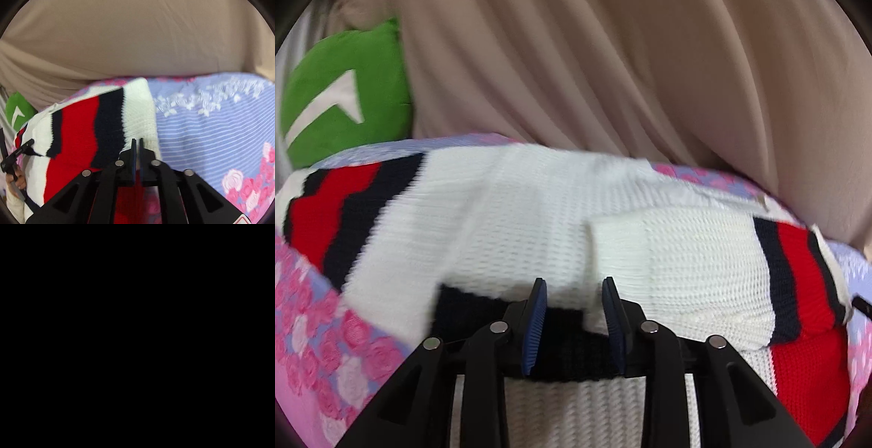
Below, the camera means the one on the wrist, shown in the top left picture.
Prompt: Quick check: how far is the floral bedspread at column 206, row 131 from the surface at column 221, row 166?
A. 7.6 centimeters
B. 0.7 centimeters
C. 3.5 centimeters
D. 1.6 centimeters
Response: A

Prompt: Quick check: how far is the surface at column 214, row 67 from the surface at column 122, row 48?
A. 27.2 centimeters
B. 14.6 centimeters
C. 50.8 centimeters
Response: A

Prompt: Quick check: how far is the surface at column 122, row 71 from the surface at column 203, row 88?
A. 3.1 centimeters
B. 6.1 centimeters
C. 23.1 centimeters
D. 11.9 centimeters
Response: C

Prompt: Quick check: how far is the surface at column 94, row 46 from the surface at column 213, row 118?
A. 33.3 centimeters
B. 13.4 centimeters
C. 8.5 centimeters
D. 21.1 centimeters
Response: A

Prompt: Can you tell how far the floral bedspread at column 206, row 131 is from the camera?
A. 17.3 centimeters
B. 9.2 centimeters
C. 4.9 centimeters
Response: A

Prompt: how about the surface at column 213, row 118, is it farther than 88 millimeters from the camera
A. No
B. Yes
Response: B

